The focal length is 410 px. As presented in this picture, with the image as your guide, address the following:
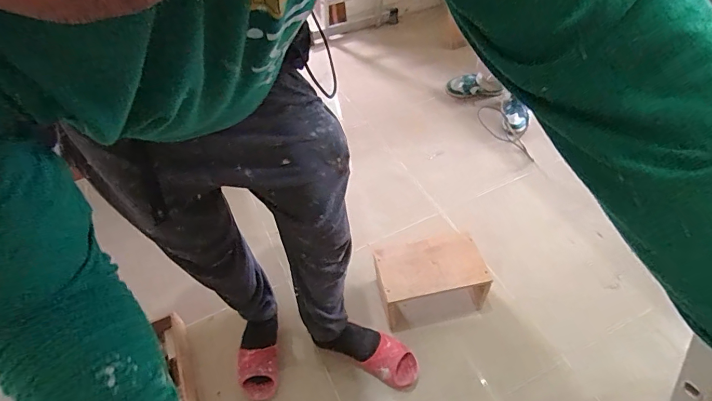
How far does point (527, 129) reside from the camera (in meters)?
1.72

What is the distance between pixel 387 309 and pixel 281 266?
42.4 cm

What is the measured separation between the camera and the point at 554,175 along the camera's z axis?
1597 mm

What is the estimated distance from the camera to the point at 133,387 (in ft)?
0.93

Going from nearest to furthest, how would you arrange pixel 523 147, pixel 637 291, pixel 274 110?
pixel 274 110, pixel 637 291, pixel 523 147

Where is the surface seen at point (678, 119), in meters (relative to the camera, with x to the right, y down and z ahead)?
(0.163, -0.041, 0.210)

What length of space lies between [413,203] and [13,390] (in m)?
1.46

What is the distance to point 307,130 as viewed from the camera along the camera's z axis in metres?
0.70

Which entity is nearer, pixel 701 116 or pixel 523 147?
pixel 701 116

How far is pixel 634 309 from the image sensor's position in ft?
4.17

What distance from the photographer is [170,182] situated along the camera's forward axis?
643mm

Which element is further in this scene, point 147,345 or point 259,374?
point 259,374

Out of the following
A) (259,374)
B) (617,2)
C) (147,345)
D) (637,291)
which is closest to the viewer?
(617,2)

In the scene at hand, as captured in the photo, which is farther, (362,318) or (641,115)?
(362,318)

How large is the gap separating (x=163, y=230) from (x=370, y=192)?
977mm

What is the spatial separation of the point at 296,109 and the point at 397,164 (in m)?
1.13

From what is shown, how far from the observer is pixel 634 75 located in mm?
210

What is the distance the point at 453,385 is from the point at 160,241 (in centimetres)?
90.1

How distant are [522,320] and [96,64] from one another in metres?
1.32

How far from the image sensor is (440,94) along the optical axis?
2.10 metres

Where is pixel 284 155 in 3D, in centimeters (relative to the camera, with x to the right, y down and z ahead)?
(-12.4, -7.8, 71.5)

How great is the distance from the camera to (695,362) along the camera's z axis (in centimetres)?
85.4

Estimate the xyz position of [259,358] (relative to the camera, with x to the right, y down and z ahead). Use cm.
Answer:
(-27.6, 45.0, 118.3)
